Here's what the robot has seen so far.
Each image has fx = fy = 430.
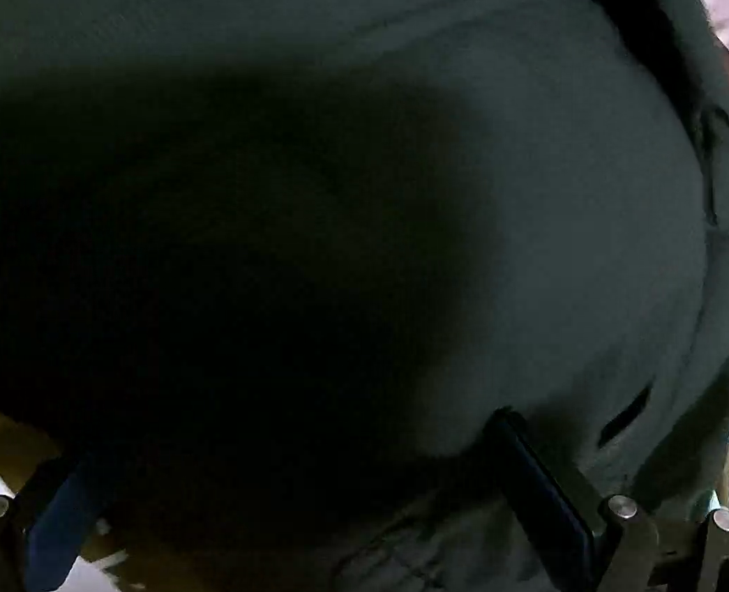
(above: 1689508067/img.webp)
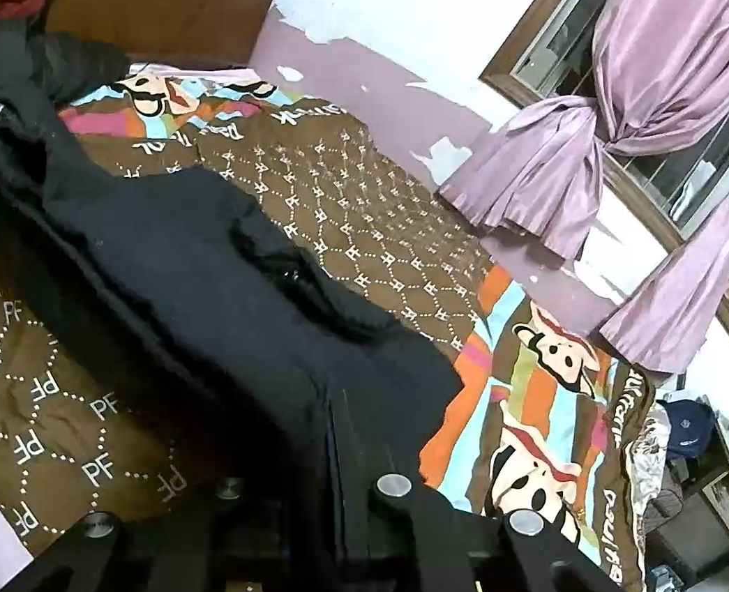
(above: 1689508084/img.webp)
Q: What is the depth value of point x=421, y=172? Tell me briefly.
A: Depth: 1.491 metres.
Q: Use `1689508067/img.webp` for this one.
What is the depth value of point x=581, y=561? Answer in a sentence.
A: It's 0.068 metres away.
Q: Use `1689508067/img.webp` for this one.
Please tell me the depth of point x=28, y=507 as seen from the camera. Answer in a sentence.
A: I'd estimate 0.058 metres.
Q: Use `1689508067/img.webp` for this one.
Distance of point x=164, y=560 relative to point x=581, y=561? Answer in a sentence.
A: They're about 0.107 metres apart.
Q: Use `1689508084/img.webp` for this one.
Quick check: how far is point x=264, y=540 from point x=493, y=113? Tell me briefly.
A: Straight line: 1.485 metres.
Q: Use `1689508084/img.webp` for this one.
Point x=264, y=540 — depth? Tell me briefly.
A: Depth: 0.073 metres.
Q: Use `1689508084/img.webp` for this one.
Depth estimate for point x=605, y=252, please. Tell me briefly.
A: Around 1.309 metres.
